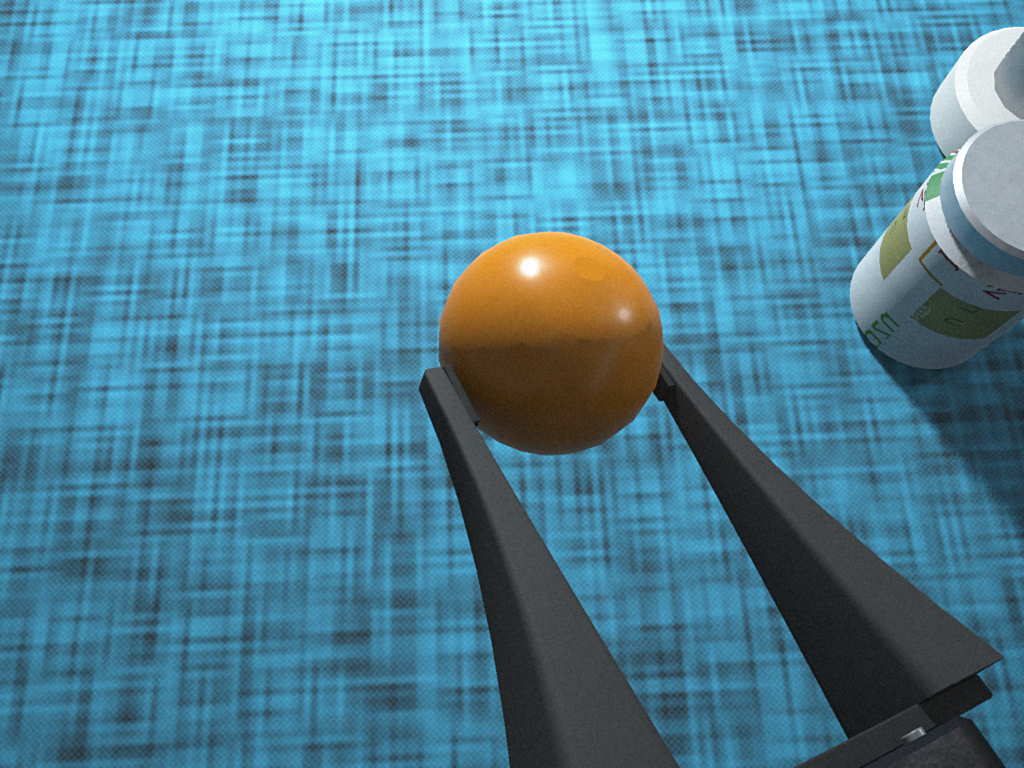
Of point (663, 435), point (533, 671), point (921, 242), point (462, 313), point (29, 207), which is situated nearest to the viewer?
point (533, 671)

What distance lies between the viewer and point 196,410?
0.411m

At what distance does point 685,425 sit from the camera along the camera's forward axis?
10.00 inches

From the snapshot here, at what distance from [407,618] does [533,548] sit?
0.201 meters

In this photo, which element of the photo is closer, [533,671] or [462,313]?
[533,671]

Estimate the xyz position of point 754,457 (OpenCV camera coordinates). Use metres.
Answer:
(0.065, 0.020, 0.240)

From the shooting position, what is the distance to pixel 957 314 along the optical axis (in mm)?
365

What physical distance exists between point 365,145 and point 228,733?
28.6 centimetres

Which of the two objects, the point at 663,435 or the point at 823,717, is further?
the point at 663,435

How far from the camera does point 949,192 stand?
1.108ft

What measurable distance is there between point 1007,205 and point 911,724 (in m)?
0.216

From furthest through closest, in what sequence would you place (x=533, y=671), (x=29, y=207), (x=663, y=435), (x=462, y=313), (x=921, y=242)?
(x=29, y=207) → (x=663, y=435) → (x=921, y=242) → (x=462, y=313) → (x=533, y=671)

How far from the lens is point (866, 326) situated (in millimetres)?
416

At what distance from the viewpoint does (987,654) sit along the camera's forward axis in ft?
0.681

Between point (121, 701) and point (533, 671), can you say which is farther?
point (121, 701)

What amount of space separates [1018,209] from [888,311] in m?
0.077

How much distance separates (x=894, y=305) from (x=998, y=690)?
0.548 feet

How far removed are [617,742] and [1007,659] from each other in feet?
0.945

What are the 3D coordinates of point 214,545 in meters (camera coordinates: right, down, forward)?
(-0.130, 0.071, 0.390)

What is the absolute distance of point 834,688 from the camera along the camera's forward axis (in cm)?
22.0

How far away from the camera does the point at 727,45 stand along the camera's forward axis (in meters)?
0.485

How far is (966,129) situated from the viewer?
1.433 ft

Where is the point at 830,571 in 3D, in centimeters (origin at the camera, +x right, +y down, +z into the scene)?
(7.7, 4.6, 21.7)
